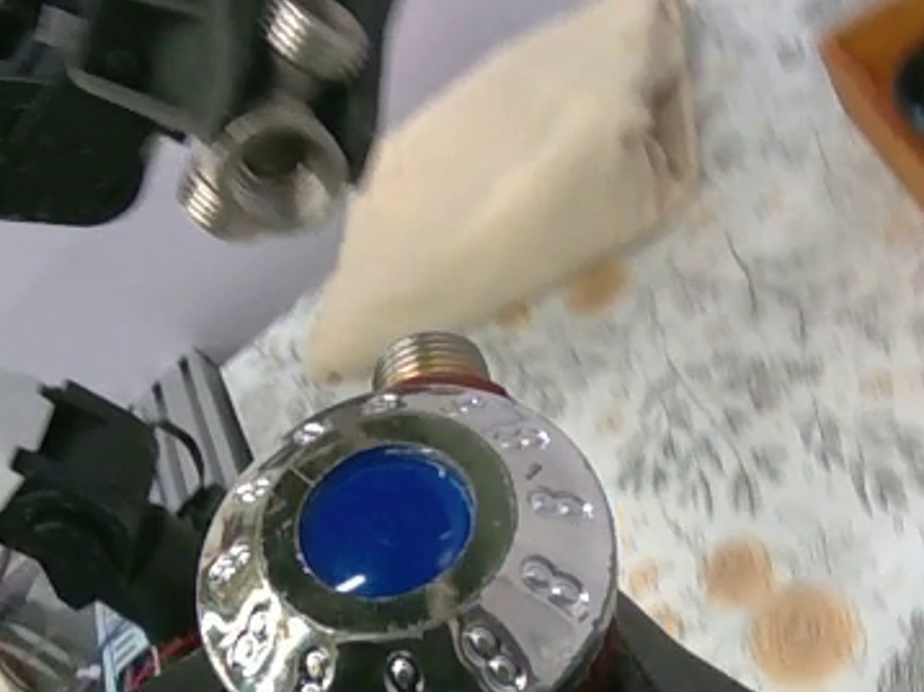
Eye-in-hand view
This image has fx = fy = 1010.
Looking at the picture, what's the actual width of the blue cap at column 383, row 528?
around 16 millimeters

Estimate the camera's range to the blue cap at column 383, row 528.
around 88 millimeters

